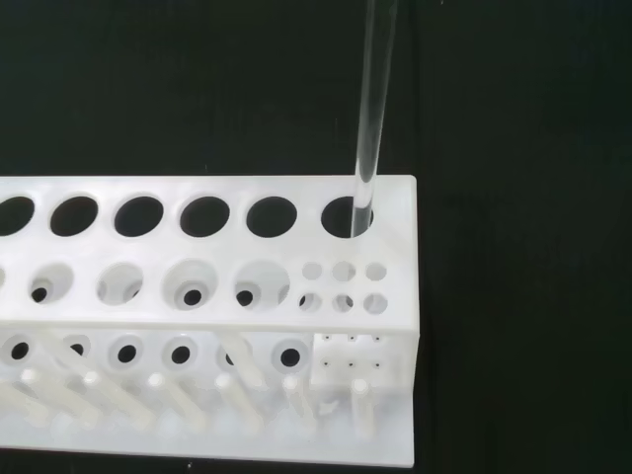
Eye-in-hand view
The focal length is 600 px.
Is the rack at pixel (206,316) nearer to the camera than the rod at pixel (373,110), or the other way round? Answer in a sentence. Pretty sure it's the rod.
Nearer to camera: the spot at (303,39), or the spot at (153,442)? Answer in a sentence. It looks like the spot at (153,442) is nearer.
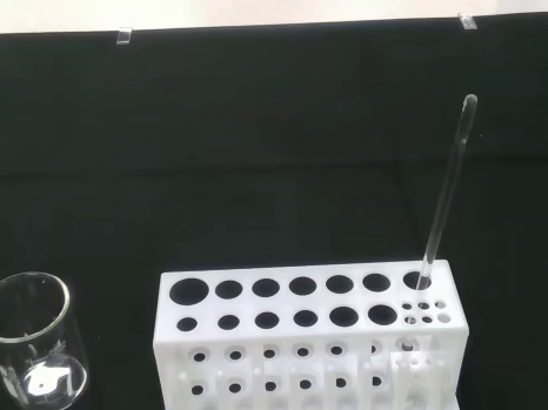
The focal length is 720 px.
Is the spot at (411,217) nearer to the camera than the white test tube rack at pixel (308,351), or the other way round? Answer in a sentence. Pretty sure it's the white test tube rack at pixel (308,351).
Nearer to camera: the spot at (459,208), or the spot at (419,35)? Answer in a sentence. It looks like the spot at (459,208) is nearer.
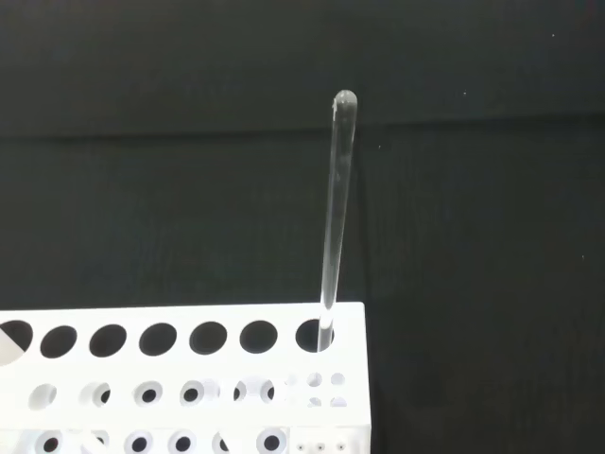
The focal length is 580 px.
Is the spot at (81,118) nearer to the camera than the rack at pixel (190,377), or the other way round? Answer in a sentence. Pretty sure it's the rack at pixel (190,377).
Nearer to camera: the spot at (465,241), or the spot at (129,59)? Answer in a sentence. It looks like the spot at (465,241) is nearer.
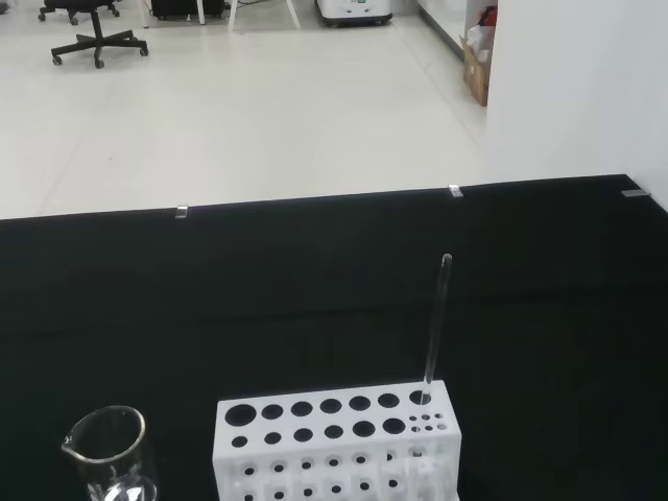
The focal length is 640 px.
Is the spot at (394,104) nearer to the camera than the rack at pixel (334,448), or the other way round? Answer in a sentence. Pretty sure it's the rack at pixel (334,448).
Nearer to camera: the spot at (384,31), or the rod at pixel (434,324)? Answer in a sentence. It looks like the rod at pixel (434,324) is nearer.
